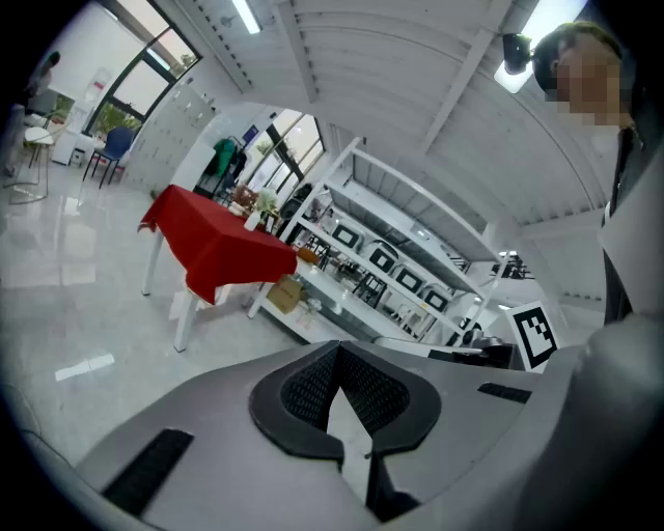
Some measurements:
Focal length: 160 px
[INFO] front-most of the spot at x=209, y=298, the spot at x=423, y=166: spot at x=209, y=298
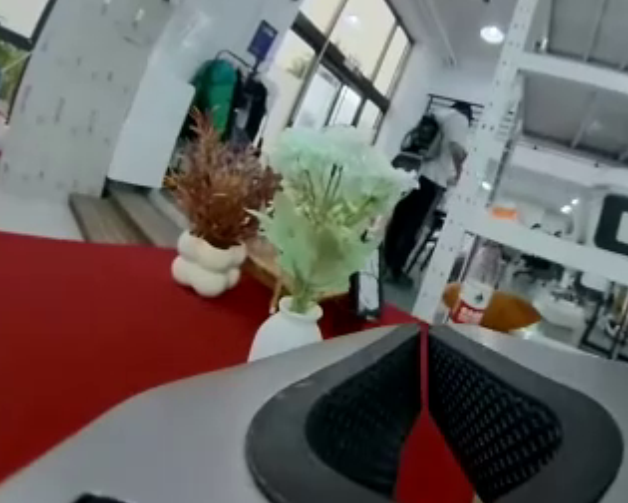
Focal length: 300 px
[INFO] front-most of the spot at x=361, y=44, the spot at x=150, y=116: spot at x=150, y=116
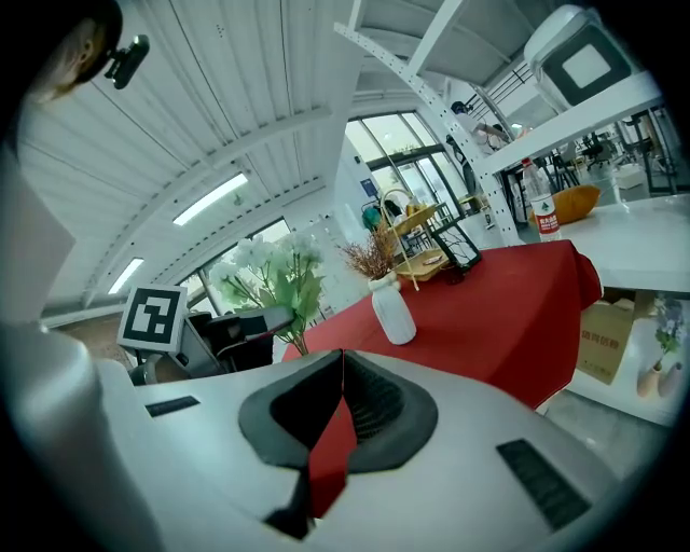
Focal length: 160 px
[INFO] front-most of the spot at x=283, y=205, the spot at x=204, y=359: spot at x=204, y=359
